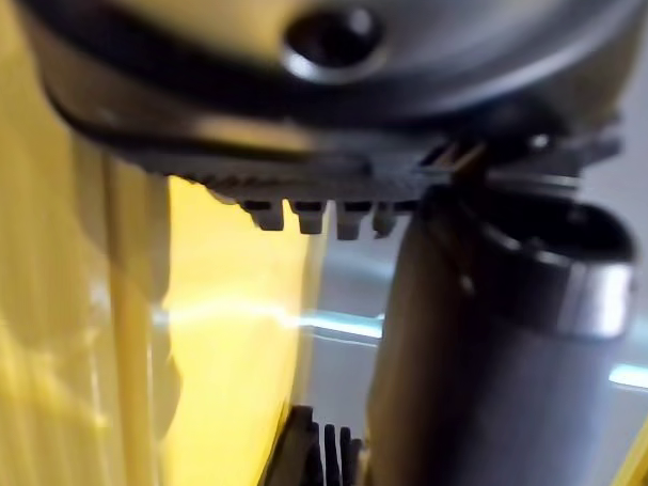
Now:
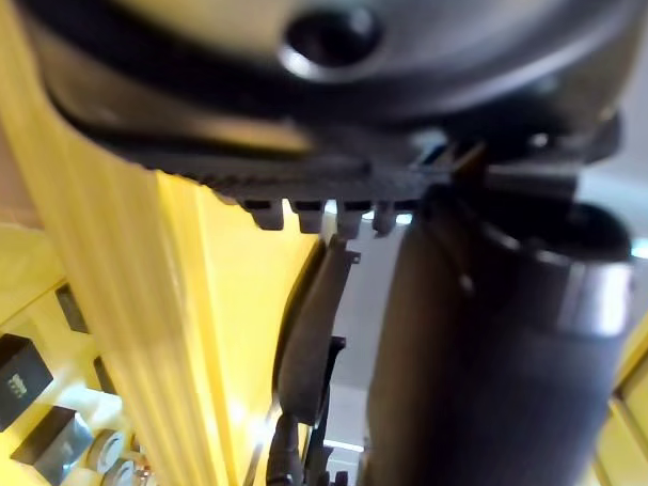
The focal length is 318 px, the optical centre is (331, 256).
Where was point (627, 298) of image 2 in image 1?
on the gripper
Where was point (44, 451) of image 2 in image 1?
out of view
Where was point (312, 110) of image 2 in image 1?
on the gripper
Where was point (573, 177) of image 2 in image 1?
on the gripper
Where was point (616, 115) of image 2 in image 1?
on the gripper
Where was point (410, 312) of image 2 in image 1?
on the gripper
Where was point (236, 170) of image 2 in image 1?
on the gripper
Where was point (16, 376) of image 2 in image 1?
out of view
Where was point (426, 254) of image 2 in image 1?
on the gripper
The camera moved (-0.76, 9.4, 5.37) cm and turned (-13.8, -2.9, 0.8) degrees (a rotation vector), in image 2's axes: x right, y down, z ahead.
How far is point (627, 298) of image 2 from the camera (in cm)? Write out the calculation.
In image 1: it moves with the camera, so can't triangulate
Estimated depth ≈ 4.5 cm
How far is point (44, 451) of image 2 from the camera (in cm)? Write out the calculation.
In image 1: out of view, so can't triangulate
Estimated depth ≈ 63.0 cm
